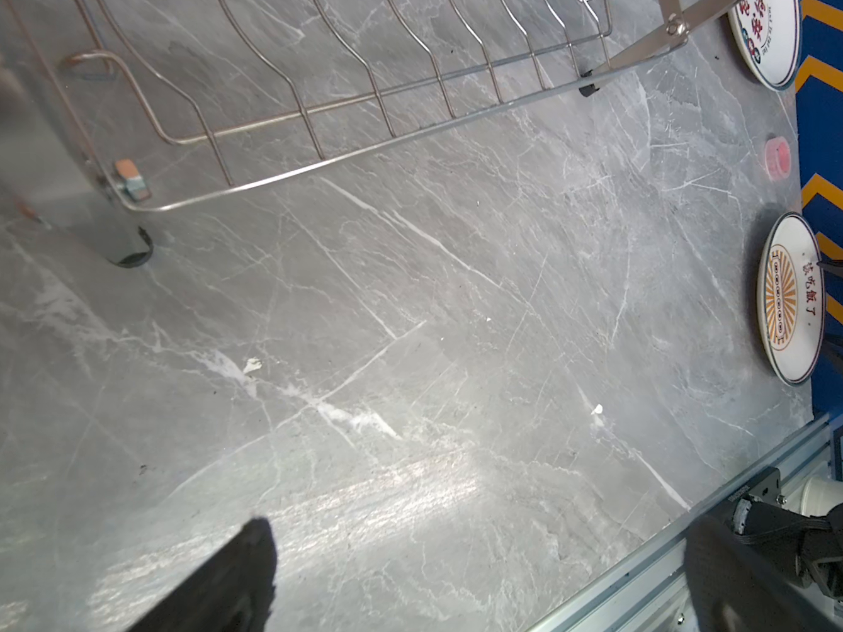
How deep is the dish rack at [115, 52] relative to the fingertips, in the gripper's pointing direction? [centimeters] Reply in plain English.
Along where the gripper points, the separation between its tips and the dish rack at [115, 52] is 13.3 cm.
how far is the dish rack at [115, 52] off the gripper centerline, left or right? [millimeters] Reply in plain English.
The lateral move that lines the hand up with the dish rack at [115, 52] is 145 mm to the left.
